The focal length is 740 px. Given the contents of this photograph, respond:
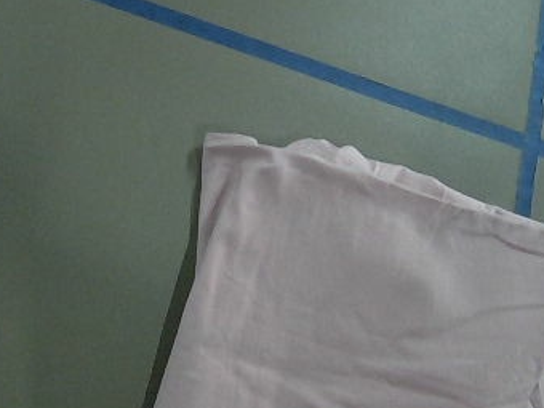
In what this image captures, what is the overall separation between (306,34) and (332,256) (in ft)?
0.399

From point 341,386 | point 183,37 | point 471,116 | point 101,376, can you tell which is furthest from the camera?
point 471,116

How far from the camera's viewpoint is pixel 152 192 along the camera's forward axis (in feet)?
1.178

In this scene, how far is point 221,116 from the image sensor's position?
377mm

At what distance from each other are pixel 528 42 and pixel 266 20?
15.8cm

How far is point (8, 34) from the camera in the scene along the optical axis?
14.20 inches

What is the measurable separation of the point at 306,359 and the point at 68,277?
118mm

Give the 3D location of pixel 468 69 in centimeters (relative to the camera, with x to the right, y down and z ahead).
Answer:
(11.1, -7.6, 42.0)

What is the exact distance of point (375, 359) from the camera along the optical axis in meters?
0.366

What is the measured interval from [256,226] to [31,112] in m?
0.122

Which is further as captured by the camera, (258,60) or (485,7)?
(485,7)

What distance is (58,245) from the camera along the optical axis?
13.49 inches

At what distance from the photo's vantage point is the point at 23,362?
1.076ft

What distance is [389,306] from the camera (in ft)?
1.227

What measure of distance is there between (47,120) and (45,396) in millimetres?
127

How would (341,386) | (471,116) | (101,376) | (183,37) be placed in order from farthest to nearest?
1. (471,116)
2. (183,37)
3. (341,386)
4. (101,376)

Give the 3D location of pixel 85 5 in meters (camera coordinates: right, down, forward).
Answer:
(-0.095, -0.101, 0.373)

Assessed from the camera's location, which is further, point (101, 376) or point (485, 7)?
point (485, 7)

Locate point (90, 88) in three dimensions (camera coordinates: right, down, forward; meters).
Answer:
(-0.089, -0.057, 0.363)

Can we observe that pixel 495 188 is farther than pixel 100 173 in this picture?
Yes

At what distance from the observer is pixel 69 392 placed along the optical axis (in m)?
0.330

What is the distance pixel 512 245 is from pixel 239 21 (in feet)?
0.618

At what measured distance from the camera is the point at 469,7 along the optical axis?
430 mm
